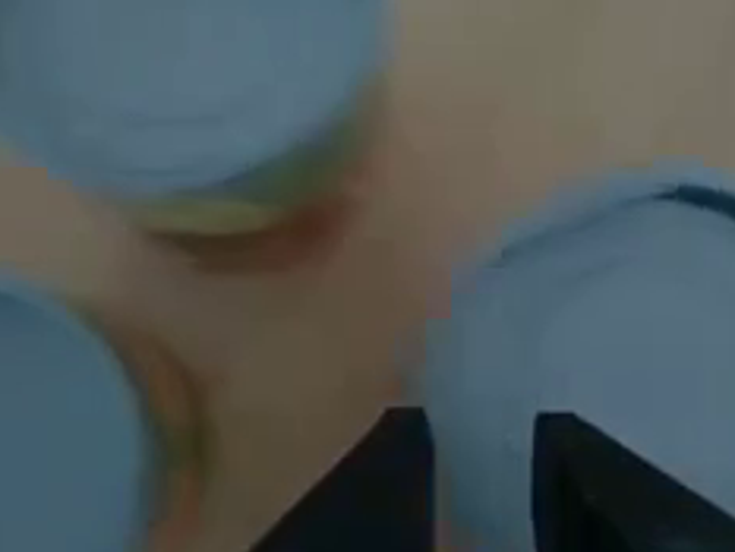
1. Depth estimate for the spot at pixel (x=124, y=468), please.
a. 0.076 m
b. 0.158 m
b
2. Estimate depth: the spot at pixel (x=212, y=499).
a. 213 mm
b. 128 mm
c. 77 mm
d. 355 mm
a
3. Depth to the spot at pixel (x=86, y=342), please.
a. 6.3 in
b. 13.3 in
a
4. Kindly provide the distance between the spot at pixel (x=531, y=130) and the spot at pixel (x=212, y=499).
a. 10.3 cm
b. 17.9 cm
a
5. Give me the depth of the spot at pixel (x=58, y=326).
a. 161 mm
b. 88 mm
a
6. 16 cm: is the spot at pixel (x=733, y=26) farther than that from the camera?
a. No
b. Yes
b
